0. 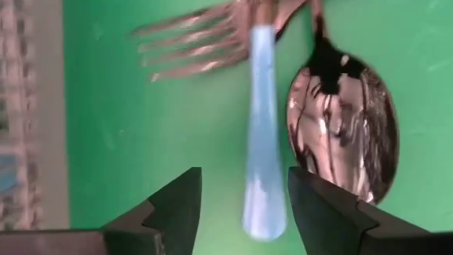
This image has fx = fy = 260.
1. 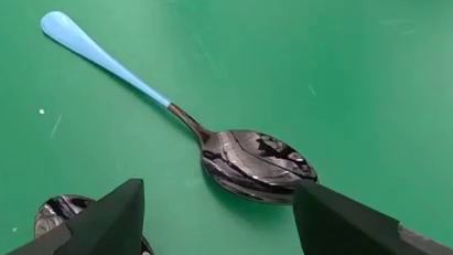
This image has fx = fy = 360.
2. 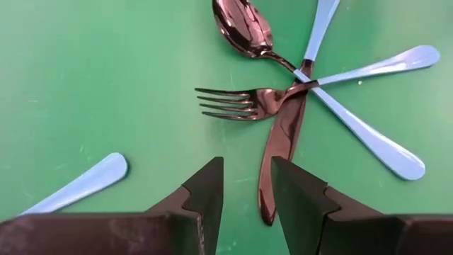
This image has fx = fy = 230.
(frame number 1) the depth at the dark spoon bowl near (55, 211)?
Approximately 14.4 centimeters.
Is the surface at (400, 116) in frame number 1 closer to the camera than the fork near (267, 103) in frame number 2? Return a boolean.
False
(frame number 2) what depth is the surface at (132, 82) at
Approximately 18.4 centimeters.
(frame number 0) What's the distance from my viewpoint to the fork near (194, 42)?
Approximately 11.8 centimeters.
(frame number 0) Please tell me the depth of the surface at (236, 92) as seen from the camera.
Approximately 11.9 centimeters.
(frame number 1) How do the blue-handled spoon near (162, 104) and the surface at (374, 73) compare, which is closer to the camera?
The blue-handled spoon near (162, 104).
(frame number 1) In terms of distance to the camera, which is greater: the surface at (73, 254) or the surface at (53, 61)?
The surface at (53, 61).
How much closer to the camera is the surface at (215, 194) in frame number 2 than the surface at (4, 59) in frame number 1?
13.3 centimeters.
